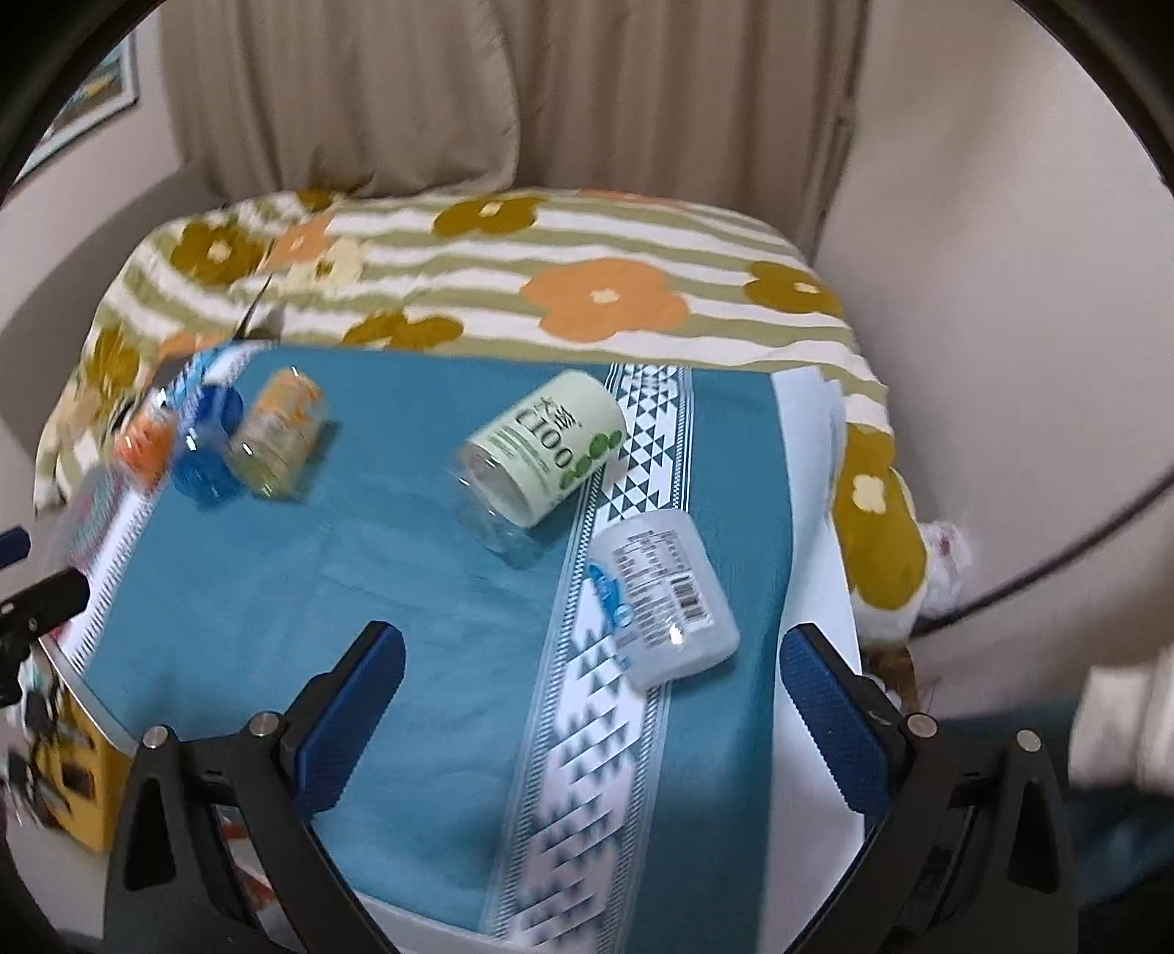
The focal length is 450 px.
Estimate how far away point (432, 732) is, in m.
0.208
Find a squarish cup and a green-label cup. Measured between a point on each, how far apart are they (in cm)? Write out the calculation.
Squarish cup: at (661, 595), depth ≈ 19.8 cm
Green-label cup: at (544, 448), depth ≈ 24.1 cm
Gap in the image plane ≈ 9.1 cm
Depth gap = 24.1 - 19.8 = 4.3 cm
Distance = sqrt(gap in the image plane^2 + depth gap^2) = sqrt(9.1^2 + 4.3^2) = 10.1 cm
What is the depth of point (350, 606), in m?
0.244
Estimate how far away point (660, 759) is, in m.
0.205
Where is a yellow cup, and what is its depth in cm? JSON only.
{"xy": [279, 433], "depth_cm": 25.7}
